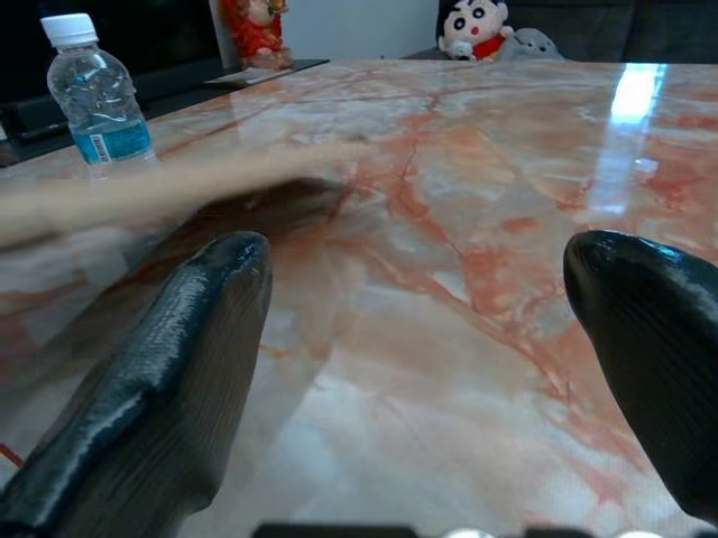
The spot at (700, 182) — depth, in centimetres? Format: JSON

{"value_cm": 32.7}

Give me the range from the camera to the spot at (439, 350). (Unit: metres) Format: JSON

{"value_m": 0.202}

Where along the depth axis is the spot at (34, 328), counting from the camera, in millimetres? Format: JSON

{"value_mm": 238}

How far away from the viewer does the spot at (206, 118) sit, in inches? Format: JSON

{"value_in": 23.2}

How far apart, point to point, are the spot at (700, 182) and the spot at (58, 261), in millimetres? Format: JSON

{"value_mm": 448}

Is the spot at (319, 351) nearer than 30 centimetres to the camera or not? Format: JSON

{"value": true}

